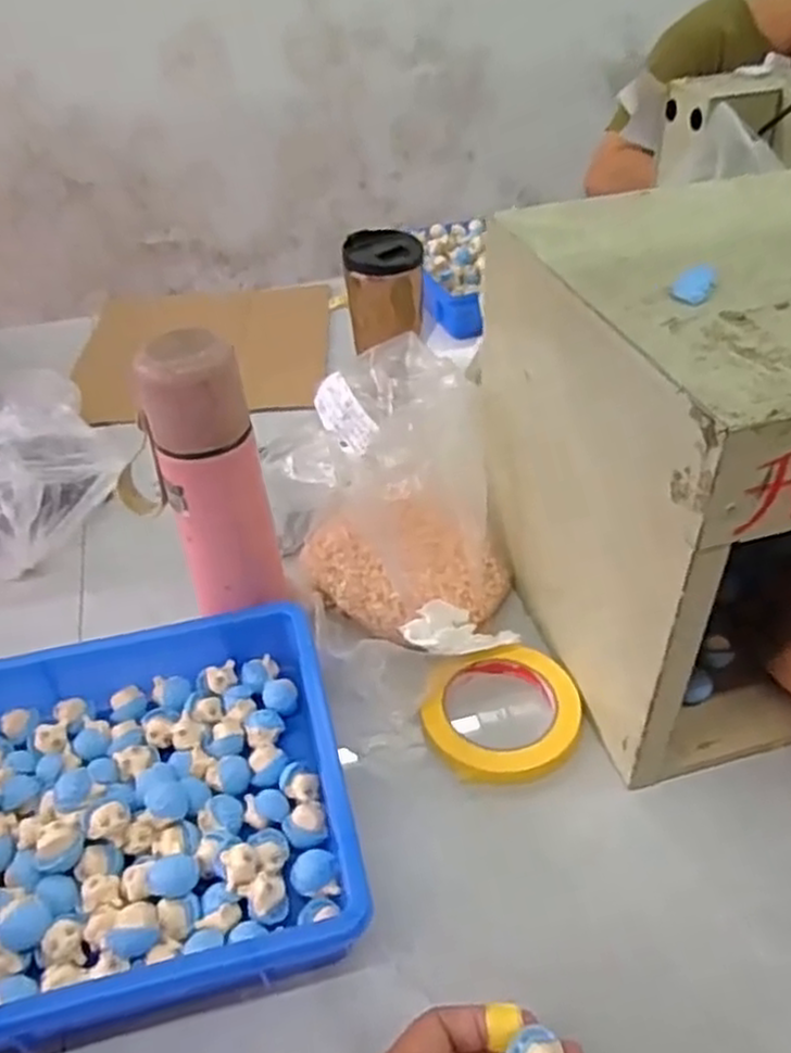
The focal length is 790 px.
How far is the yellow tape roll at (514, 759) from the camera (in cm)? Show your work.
Opposite edges: (419, 711), (584, 711)
Physical span ≈ 11.5 cm
Apparent span = 584 − 419 = 165 px
Depth = focal length × physical span / apparent span = 790 × 11.5 / 165 = 55.1 cm
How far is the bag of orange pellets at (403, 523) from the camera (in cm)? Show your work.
Opposite edges: (372, 348), (442, 657)
Physical span ≈ 25.6 cm
Apparent span = √((442 − 372)² + (657 − 348)²) = 317 px
Depth = focal length × physical span / apparent span = 790 × 25.6 / 317 = 63.8 cm
